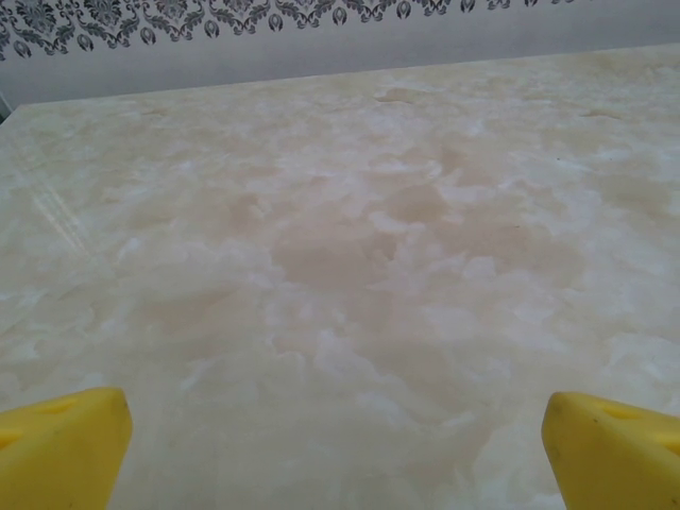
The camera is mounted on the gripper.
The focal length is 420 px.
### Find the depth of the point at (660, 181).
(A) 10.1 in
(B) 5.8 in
(A) 10.1 in

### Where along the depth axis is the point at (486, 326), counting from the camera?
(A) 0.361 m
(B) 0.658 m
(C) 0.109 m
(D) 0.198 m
(D) 0.198 m

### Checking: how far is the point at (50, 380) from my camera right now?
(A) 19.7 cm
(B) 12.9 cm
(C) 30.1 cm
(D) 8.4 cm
(A) 19.7 cm

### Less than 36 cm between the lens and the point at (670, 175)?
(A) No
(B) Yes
(B) Yes

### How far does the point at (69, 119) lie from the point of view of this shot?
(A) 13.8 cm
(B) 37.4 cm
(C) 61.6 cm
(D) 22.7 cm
(B) 37.4 cm

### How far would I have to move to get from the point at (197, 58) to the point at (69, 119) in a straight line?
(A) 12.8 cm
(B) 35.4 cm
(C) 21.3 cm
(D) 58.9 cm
(A) 12.8 cm

